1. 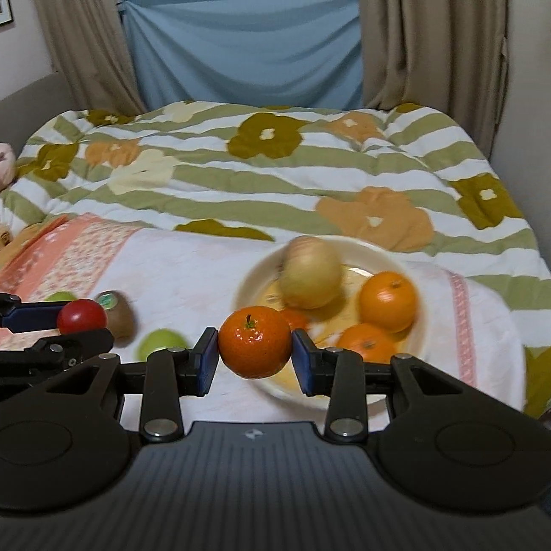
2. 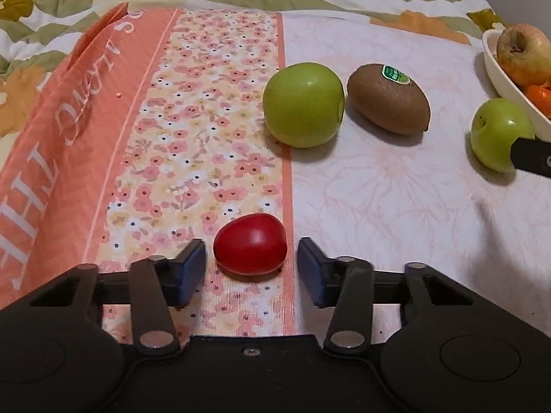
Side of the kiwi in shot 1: left.
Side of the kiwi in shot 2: right.
